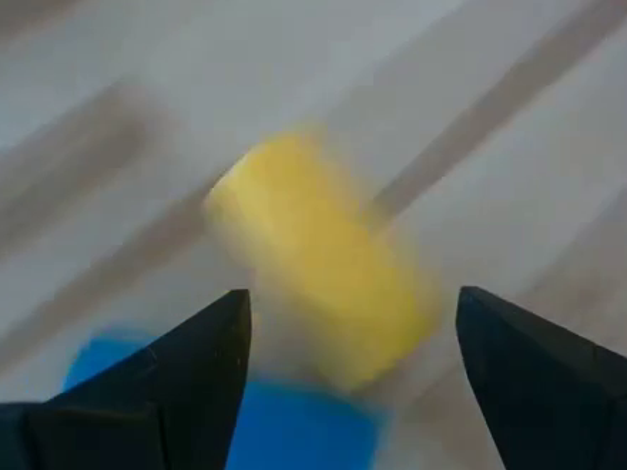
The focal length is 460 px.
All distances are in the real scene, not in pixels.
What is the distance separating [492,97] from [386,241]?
0.068 meters

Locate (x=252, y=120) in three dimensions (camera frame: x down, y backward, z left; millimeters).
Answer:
(-37, -150, 20)

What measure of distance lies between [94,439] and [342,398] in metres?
0.094

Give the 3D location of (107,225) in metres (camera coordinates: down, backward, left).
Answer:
(-0.003, -0.135, 0.060)

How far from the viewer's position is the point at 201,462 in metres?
0.073

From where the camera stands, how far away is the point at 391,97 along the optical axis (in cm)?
15.8

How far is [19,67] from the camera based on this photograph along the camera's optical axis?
14.4 centimetres

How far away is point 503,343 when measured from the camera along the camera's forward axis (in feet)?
0.273

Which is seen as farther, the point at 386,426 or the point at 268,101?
the point at 268,101

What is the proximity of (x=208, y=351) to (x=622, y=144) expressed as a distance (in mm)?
165

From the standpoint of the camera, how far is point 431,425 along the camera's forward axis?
0.131 m

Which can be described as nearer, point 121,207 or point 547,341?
point 547,341

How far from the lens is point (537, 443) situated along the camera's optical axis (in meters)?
0.074

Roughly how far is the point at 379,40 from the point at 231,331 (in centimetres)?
12.4

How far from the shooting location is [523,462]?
3.08 inches

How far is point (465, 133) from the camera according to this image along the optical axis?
158mm

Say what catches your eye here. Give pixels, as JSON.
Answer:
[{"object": "yellow block", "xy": [327, 262]}]

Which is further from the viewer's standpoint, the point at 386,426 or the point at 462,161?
the point at 462,161
